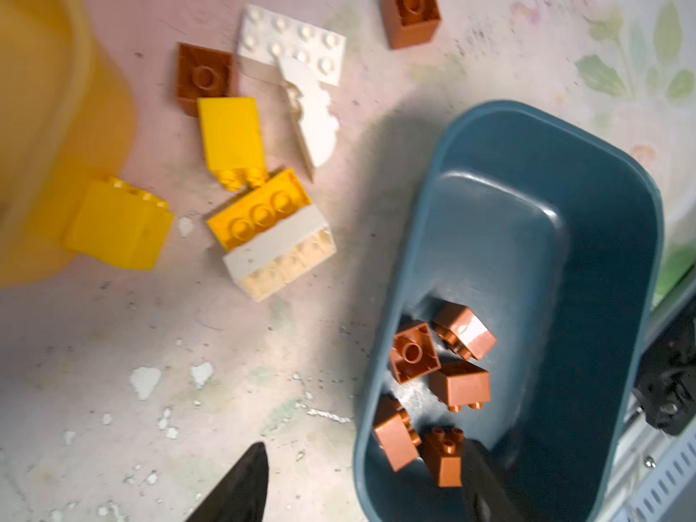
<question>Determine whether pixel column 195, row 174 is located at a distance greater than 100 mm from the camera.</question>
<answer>Yes.</answer>
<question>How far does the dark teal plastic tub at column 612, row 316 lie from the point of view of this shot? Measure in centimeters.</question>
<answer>The depth is 18.6 cm.</answer>
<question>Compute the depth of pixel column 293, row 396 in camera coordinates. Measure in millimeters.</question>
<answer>About 208 mm from the camera.</answer>
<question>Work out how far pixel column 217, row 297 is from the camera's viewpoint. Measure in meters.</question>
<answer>Estimated at 0.204 m.</answer>
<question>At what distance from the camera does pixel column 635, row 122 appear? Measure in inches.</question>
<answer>10.2 in from the camera.</answer>
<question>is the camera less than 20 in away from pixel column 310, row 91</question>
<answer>Yes.</answer>
